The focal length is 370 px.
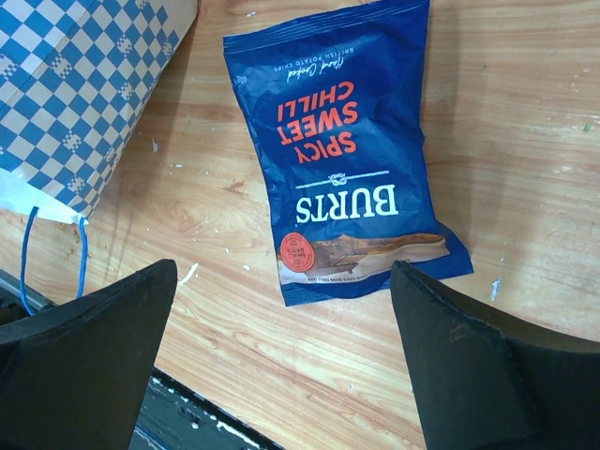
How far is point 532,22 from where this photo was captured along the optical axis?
0.692 feet

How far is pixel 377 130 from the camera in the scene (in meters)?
0.202

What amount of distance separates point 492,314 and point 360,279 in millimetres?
157

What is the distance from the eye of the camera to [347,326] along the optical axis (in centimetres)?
27.3

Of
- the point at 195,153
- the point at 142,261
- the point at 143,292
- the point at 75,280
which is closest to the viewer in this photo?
the point at 143,292

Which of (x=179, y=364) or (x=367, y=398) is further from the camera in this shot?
(x=179, y=364)

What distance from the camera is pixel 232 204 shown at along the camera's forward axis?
1.065 ft

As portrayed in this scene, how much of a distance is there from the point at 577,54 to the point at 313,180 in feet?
0.545

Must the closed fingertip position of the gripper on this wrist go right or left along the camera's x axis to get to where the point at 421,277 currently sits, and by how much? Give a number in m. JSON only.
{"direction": "right", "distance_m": 0.048}

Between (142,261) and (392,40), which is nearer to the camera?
(392,40)

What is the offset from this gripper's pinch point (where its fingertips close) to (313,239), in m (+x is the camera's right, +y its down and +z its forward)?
(0.018, -0.008, 0.103)

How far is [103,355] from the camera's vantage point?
95 millimetres

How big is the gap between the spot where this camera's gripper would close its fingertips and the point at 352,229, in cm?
9.5

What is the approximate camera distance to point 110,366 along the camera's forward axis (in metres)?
0.098

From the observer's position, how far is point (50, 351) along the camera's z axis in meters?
0.074

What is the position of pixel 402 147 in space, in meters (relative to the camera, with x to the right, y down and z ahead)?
(0.058, -0.041, 0.200)

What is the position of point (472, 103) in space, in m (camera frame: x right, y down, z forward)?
(0.110, -0.075, 0.227)

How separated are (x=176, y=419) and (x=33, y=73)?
12.91 inches

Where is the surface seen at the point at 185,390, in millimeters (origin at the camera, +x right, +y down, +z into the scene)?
(-112, 168, 362)

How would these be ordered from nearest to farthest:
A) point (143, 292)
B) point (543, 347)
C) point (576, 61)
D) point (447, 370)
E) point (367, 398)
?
point (543, 347)
point (447, 370)
point (143, 292)
point (576, 61)
point (367, 398)

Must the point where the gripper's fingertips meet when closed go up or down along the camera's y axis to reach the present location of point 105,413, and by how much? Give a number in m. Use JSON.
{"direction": "down", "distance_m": 0.031}

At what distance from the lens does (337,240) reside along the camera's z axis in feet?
0.790

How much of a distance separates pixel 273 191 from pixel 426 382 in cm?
19.4

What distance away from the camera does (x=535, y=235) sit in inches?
8.34

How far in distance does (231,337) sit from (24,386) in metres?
0.271

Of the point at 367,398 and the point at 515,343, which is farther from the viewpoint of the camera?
the point at 367,398

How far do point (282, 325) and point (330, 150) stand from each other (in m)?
0.154
